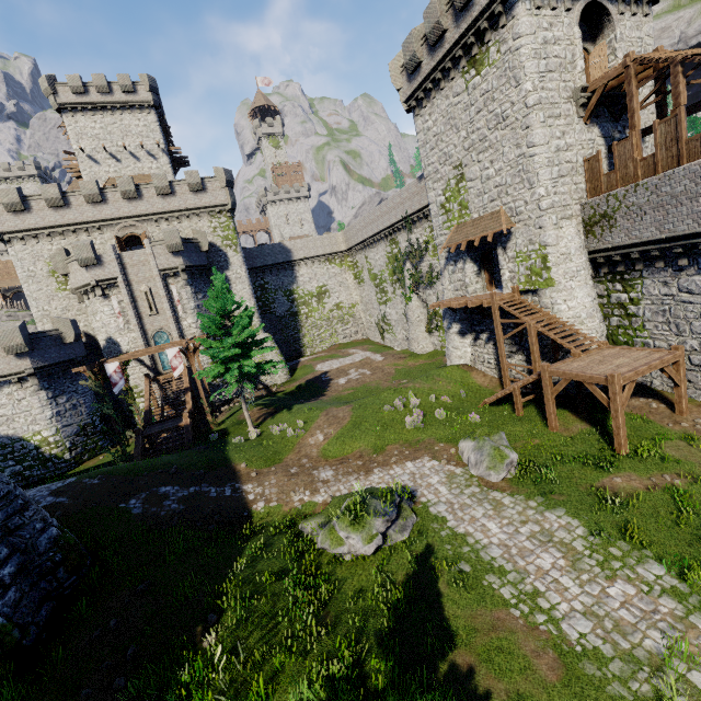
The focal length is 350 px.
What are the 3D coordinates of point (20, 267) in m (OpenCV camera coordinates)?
(-29.69, -7.44, 31.52)

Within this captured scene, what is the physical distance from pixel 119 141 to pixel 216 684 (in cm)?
5357

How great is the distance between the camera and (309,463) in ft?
62.3

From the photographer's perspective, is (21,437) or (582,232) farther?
(21,437)

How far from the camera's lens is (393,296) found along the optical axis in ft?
137

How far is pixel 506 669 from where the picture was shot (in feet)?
25.2

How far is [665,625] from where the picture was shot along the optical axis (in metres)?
7.81

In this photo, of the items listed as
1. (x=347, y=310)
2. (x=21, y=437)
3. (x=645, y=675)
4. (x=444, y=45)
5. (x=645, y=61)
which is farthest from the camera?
(x=347, y=310)

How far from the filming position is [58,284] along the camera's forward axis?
32.6 meters

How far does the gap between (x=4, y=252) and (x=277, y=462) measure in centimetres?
8912

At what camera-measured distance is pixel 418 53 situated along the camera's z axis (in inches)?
871

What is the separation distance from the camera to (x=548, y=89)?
681 inches

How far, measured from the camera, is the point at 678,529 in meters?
10.1

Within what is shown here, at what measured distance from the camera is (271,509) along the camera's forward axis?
50.6ft

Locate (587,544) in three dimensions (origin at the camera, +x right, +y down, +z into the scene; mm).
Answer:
(6924, 5677, 10234)

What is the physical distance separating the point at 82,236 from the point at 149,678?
122ft

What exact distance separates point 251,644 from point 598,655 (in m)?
7.89

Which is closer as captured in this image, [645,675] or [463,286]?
[645,675]

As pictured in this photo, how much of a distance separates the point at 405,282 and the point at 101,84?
4187 centimetres

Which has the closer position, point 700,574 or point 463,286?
point 700,574

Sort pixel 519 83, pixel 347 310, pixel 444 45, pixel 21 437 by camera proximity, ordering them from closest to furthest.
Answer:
1. pixel 519 83
2. pixel 444 45
3. pixel 21 437
4. pixel 347 310

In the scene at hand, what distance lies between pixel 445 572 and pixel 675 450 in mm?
10148

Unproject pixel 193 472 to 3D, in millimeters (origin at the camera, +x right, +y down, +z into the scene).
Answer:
(-8142, 6326, 18156)
